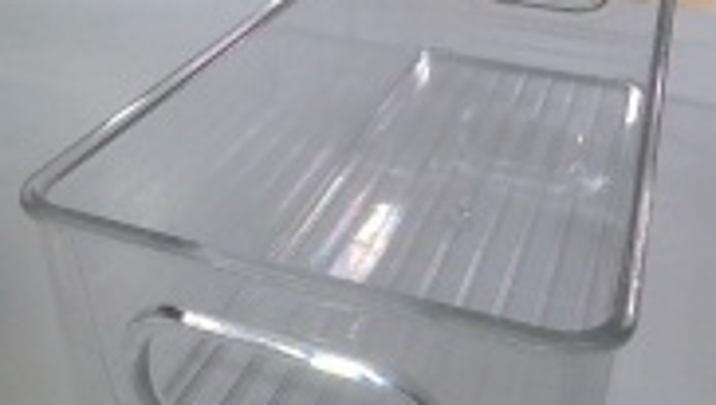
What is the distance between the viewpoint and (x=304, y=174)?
0.263 metres

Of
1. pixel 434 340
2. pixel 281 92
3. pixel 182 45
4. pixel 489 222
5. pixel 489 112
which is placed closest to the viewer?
pixel 434 340

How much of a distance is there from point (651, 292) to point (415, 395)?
0.137 m

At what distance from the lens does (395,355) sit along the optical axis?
0.421ft

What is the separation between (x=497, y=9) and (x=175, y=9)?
162 mm

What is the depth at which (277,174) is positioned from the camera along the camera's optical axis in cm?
24.2

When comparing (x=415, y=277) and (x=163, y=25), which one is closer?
(x=415, y=277)

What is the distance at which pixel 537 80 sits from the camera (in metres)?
0.349

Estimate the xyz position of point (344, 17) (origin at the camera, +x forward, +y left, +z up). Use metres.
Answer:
(0.264, 0.004, 0.058)

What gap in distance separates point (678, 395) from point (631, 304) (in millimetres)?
106

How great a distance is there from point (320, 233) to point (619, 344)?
0.508 ft

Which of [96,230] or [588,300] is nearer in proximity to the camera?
[96,230]

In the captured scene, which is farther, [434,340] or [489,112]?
[489,112]

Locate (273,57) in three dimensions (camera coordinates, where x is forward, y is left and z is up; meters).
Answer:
(0.220, 0.022, 0.038)

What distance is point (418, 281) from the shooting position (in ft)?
0.801

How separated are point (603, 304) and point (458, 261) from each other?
0.135 feet

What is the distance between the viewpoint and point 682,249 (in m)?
0.258

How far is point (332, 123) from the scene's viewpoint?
0.277m

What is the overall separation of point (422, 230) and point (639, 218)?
0.126 meters

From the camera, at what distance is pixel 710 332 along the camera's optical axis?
0.230 metres

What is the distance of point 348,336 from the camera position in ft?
0.425

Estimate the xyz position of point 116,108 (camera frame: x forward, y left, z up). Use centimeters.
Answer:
(32.5, 9.4, 3.7)

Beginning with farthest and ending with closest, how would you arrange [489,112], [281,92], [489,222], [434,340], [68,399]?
[489,112] → [489,222] → [281,92] → [68,399] → [434,340]
